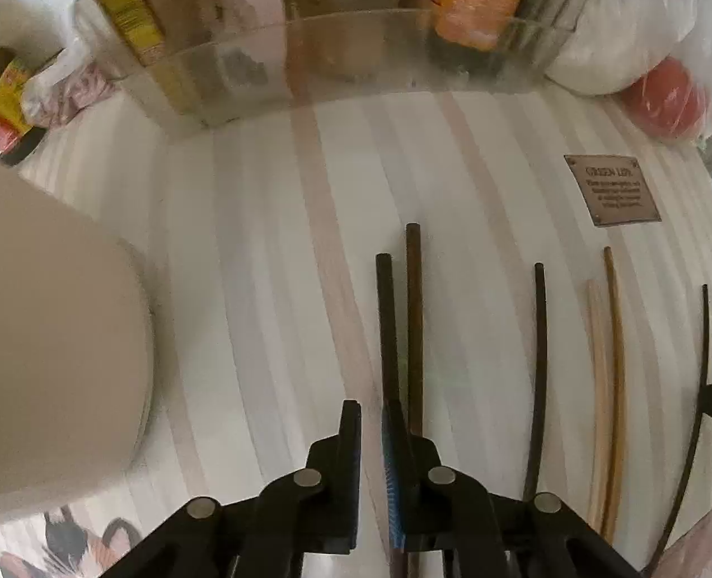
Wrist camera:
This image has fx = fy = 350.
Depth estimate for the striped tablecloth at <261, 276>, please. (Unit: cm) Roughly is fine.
About 16 centimeters.
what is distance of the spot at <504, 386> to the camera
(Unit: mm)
About 156 millimeters.
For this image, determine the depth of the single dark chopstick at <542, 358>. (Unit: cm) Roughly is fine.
About 16 centimeters.
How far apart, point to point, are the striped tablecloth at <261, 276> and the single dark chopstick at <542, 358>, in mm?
About 149 millimeters.
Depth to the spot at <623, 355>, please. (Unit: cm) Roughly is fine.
About 16 centimeters.
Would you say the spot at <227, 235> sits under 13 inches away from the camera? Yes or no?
Yes.
